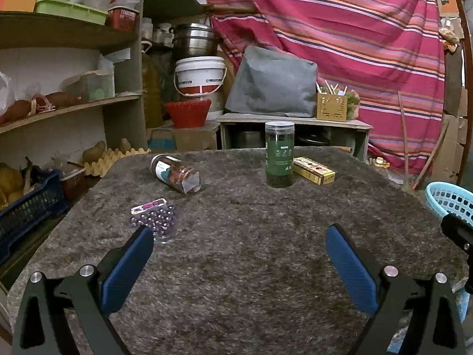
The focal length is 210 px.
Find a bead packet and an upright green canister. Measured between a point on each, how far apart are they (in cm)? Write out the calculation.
Bead packet: pixel (154, 215), depth: about 31.8 cm
Upright green canister: pixel (279, 155), depth: about 40.1 cm
Difference in the image plane: about 23.8 cm
Depth difference = 40.1 - 31.8 = 8.3 cm
Distance = sqrt(difference in the image plane^2 + depth difference^2) = sqrt(23.8^2 + 8.3^2) = 25.2 cm
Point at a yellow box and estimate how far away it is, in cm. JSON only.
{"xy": [313, 170], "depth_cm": 44.5}
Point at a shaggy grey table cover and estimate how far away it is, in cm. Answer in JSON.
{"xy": [238, 275], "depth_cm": 21.7}
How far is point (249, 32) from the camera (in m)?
1.12
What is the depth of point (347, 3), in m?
0.91
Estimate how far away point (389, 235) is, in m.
0.24
